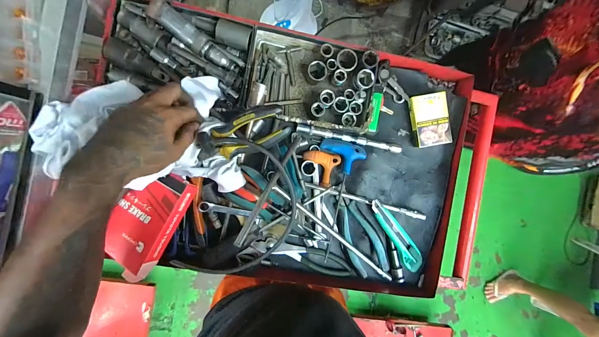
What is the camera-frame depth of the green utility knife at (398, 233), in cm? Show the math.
Opposite edges: (376, 200), (418, 271)
Physical span across the line of sight ≈ 14.7 cm
Apparent span = sqrt((418 - 376)^2 + (271 - 200)^2) = 82 px
Focal length ≈ 250 px
Distance from the camera = focal length * physical span / apparent span = 250 * 14.7 / 82 = 44.8 cm
